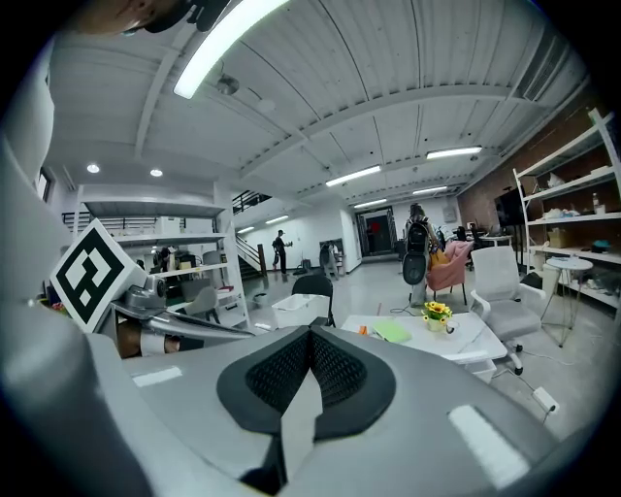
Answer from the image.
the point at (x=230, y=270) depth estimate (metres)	2.3
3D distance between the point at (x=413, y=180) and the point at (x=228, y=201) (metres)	5.4
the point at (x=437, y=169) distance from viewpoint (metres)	3.1
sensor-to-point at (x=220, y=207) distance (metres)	1.9
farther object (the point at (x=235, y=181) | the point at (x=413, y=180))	point at (x=413, y=180)
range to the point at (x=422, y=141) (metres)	2.1
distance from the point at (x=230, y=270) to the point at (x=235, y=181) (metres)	1.8
